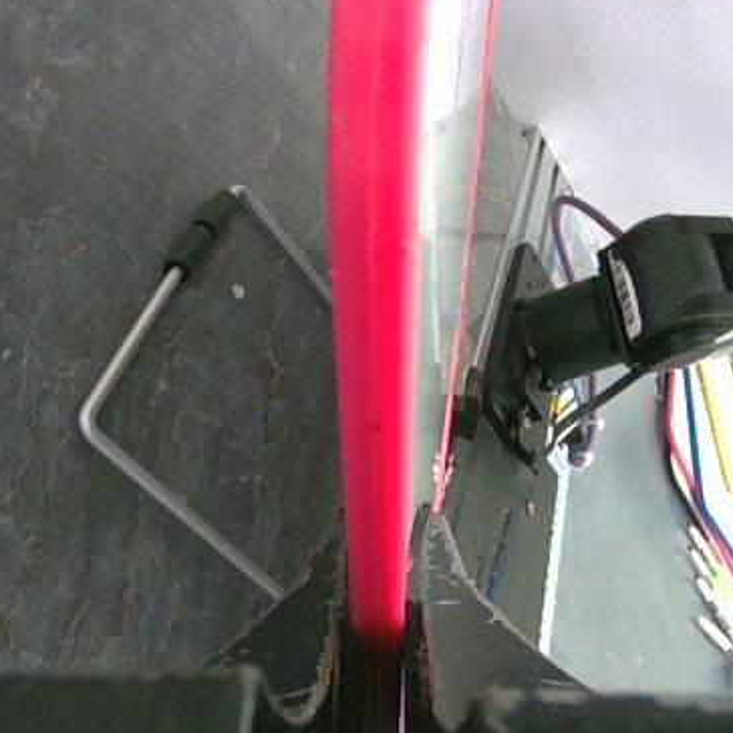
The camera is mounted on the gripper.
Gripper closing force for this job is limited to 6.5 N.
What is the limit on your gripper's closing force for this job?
The closing force is limited to 6.5 N.
fingers to the red strip at column 377, row 347 how far
[cm] Digits only.
9
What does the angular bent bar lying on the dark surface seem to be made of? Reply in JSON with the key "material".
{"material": "metal"}
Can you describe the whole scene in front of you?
A long, bright pinkish-red object runs up the middle of the view from between dark gripper jaws. To the left, a bent bar with a black sleeve lies on a dark, stone-patterned surface. To the right are a black device on a mount, some cables and several coloured wires near a pale grey area.
How far in front of the end effector tip, along its axis, is the bent metal rod at column 89, row 411? [cm] Digits only.
8
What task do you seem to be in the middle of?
I seem to be holding or moving a long pinkish-red object with my gripper above a dark work surface.
The bent metal rod at column 89, row 411: left or right of the hand?
left
